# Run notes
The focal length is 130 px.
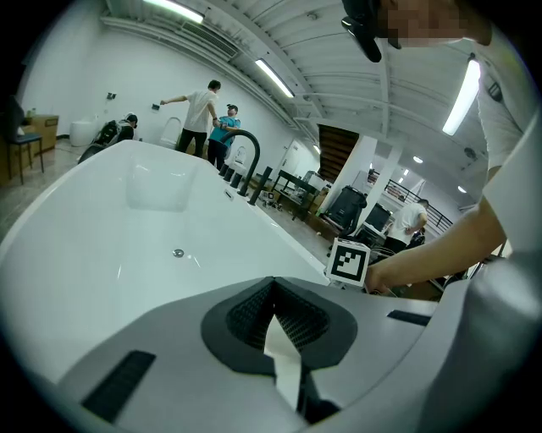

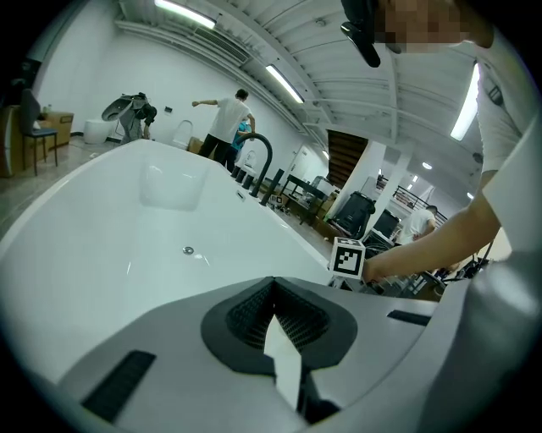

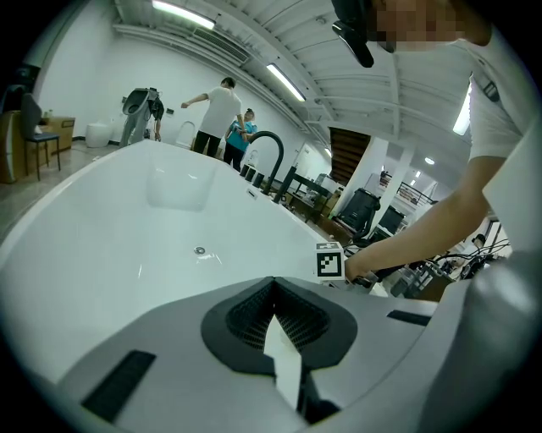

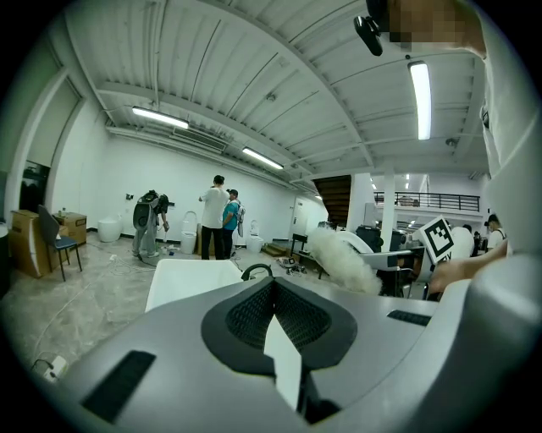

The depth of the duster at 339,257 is 20cm.
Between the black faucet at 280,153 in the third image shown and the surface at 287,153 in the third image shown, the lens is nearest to the black faucet at 280,153 in the third image shown.
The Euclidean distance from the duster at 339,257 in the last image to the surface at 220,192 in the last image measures 233cm.
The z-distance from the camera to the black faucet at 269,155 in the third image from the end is 59cm.
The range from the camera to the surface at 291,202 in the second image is 348cm.
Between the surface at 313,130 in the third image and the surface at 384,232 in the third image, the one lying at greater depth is the surface at 313,130 in the third image.
